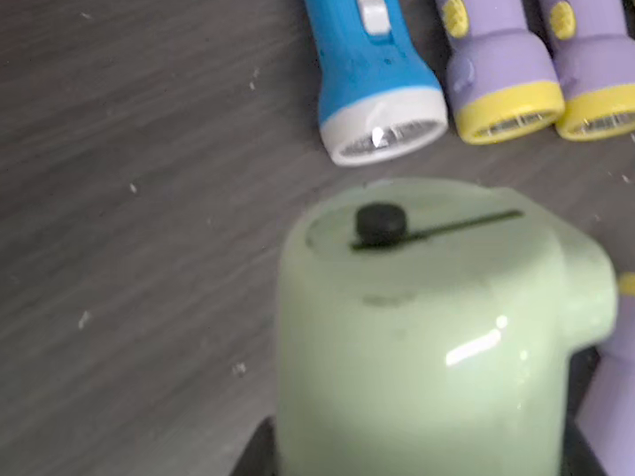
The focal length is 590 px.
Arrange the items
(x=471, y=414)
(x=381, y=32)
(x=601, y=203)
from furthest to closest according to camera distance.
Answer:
(x=601, y=203)
(x=381, y=32)
(x=471, y=414)

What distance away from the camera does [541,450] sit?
66 millimetres

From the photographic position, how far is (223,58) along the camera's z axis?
23.3 cm

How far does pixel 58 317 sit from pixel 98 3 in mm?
104

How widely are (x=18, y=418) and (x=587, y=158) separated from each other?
241 mm

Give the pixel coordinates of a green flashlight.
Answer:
[413,387]

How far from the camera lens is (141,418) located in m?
0.218

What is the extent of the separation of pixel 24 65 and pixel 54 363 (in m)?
0.095

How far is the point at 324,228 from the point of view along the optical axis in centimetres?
6.6

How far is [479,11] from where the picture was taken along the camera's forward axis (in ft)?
0.729

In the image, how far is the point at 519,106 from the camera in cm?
21.4

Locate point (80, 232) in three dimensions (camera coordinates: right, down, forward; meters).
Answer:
(-0.078, -0.005, 0.218)

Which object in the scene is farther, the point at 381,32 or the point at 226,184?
the point at 226,184

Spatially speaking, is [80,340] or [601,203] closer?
[80,340]

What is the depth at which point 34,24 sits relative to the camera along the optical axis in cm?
21.9

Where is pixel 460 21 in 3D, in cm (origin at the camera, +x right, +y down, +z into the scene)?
(5.9, -8.3, 22.6)

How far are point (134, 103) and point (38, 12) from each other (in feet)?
0.147

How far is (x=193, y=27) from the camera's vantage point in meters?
0.231
